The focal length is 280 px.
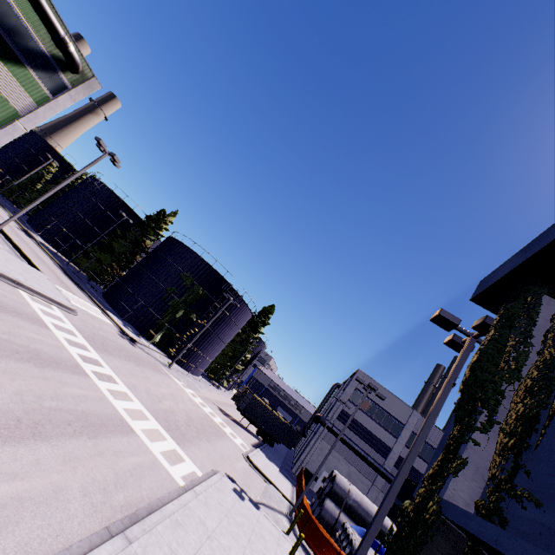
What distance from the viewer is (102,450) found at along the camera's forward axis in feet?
30.6

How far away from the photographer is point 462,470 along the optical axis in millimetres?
4762

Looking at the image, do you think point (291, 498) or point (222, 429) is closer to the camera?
point (291, 498)

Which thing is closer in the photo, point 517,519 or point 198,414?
point 517,519

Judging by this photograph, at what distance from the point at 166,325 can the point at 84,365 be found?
2101 cm

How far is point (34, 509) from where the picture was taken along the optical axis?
586 centimetres

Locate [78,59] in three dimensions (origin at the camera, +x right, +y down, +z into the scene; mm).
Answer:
(-15991, -17524, 22297)

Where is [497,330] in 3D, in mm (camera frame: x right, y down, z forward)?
(4728, 1147, 5969)

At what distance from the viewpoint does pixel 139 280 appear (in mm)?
36719

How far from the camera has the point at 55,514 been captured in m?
6.11

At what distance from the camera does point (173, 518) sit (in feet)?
28.3

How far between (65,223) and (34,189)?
609 inches

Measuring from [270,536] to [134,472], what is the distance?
25.0 feet

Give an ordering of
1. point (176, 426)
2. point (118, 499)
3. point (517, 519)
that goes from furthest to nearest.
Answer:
point (176, 426) → point (118, 499) → point (517, 519)

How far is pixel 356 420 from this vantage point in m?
35.4

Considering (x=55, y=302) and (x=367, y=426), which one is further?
(x=367, y=426)

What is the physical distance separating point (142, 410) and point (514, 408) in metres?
15.9

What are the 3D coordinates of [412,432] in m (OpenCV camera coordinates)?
(16.70, 19.17, 34.38)

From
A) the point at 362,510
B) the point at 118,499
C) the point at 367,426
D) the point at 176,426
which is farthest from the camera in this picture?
the point at 367,426

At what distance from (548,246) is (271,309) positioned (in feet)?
165

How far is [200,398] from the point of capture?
2972 cm

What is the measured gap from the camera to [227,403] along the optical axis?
42.2 metres

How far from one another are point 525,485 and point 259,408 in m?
34.1
